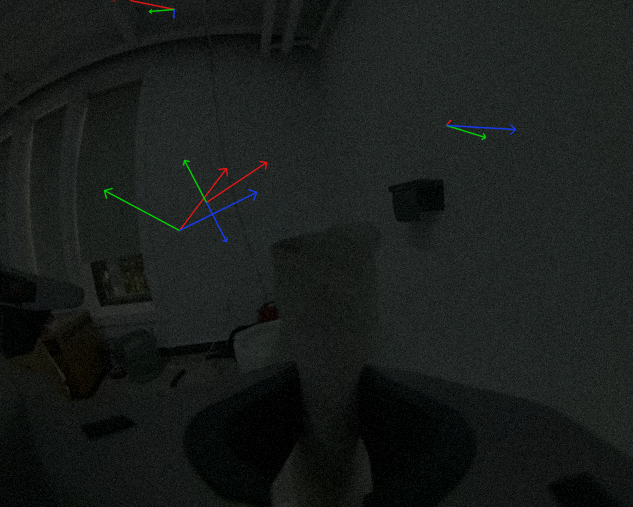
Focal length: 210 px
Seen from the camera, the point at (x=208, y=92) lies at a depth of 139 cm.
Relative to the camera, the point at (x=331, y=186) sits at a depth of 158 cm.
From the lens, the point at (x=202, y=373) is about 134 cm away.
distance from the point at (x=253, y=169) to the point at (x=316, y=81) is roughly 102 cm
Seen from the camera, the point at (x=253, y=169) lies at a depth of 157 cm.
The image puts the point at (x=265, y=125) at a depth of 154 cm.
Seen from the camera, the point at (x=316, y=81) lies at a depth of 157 cm.
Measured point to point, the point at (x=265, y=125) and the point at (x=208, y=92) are 60 cm apart.
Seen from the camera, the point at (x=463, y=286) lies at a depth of 57 cm.
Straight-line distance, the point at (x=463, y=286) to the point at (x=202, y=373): 174 cm.
